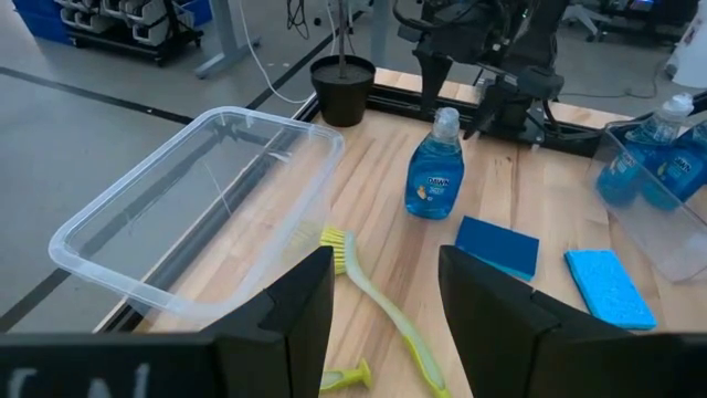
The light blue sponge at (x=616, y=305) has a depth from the camera of 41.6 centimetres.
End to end, the light blue sponge at (x=616, y=305) spans about 10.4 centimetres.
From the light blue sponge at (x=616, y=305) to the soap bottle at (x=681, y=173) it is 25.4 centimetres.
